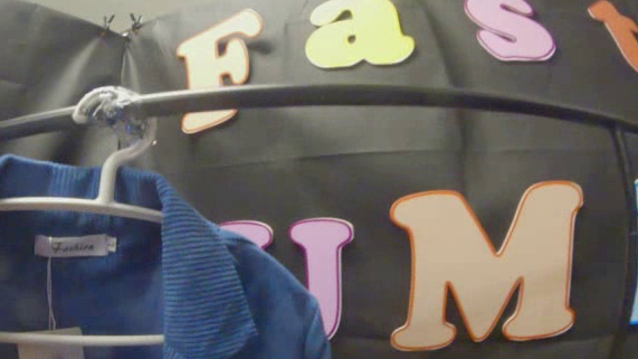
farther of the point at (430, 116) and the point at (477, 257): The point at (430, 116).
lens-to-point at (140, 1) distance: 107 cm.
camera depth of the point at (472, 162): 59 cm.
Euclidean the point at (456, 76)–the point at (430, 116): 13 cm.
